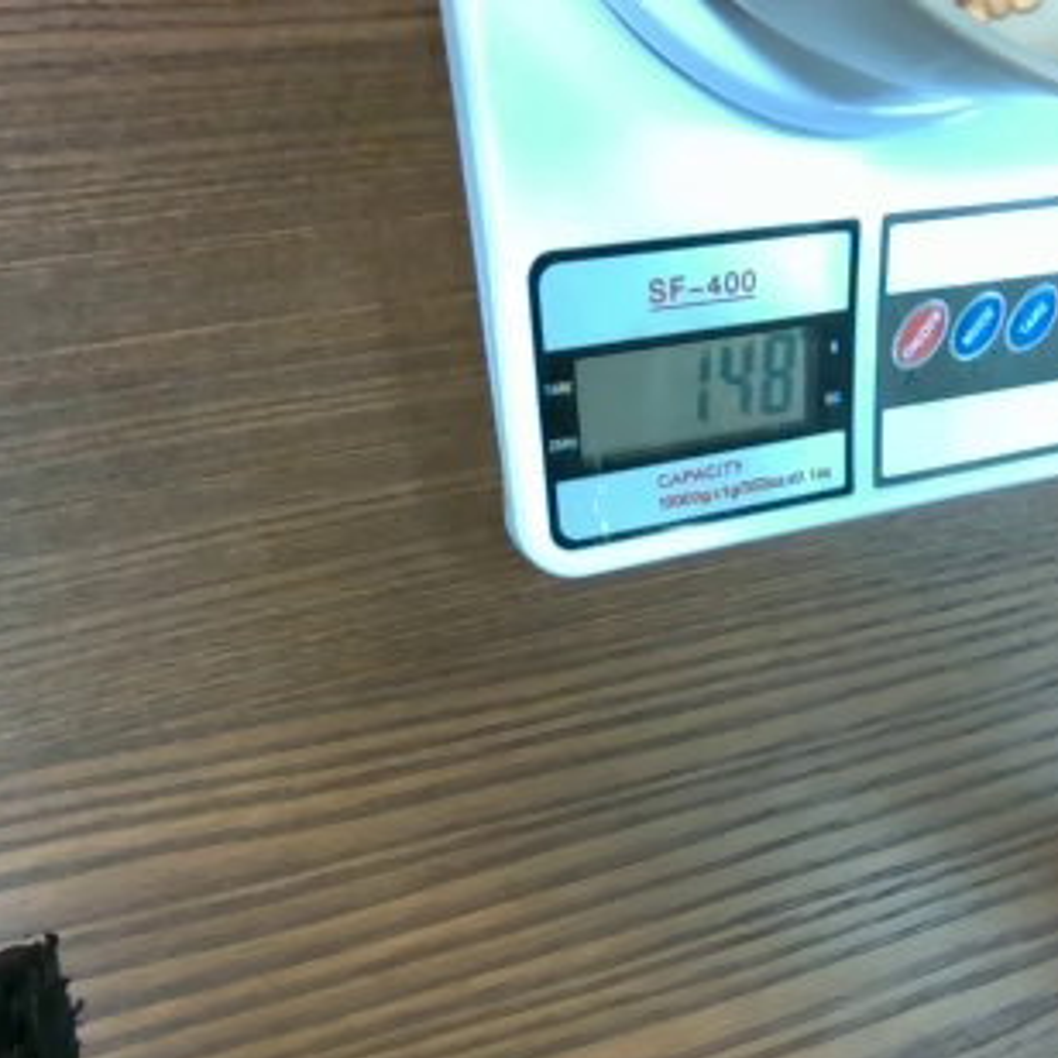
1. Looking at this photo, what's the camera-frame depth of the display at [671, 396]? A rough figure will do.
~21 cm.
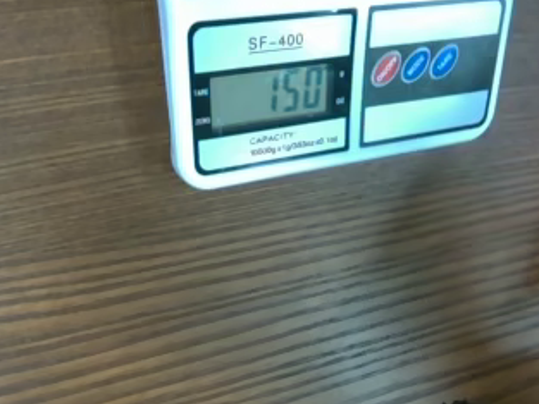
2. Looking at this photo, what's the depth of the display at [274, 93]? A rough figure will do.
~21 cm.
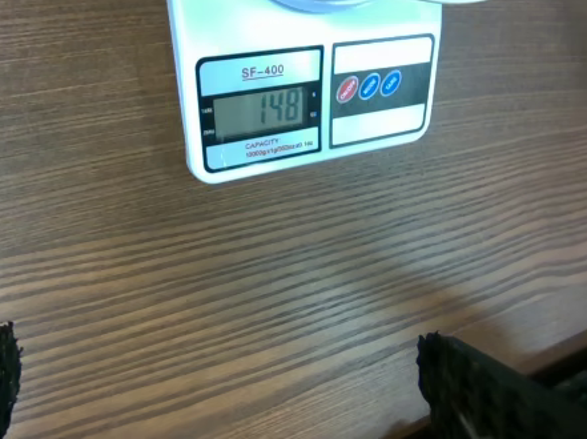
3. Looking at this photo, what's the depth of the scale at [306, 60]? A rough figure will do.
~21 cm.
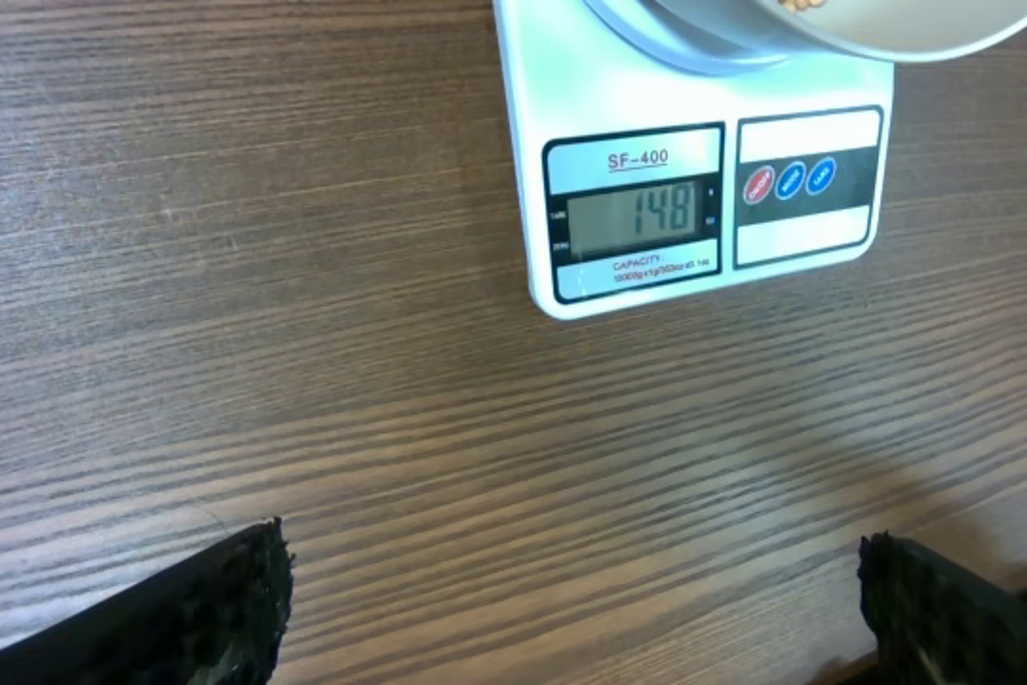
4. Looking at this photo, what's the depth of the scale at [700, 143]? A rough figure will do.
~21 cm.
